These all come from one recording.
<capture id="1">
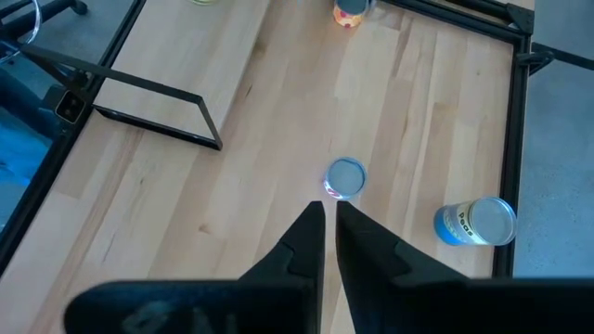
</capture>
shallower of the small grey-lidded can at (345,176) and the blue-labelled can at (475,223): blue-labelled can
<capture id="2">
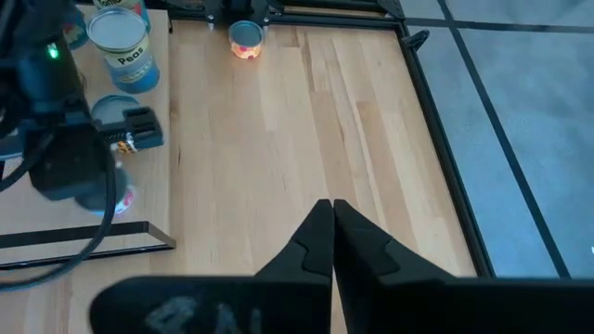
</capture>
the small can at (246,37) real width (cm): 6.4
